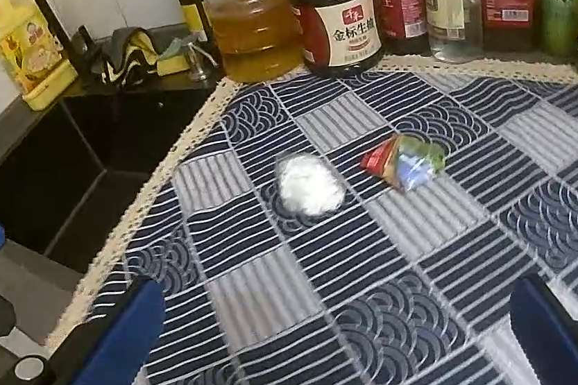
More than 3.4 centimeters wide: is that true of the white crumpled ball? Yep.
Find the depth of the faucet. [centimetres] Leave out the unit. 58.5
